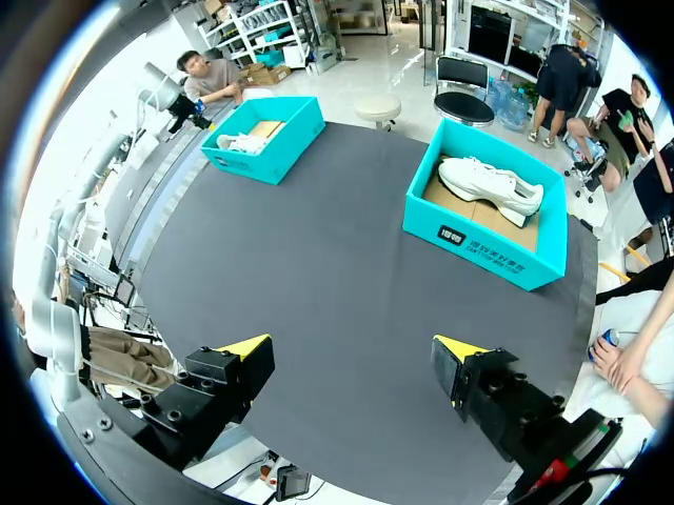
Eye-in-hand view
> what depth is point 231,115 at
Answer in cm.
64.5 centimetres
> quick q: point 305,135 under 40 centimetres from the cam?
no
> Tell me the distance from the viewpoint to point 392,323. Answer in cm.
45.4 centimetres
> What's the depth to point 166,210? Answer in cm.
72.9 centimetres
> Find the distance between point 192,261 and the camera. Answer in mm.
597 millimetres
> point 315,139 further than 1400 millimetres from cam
no
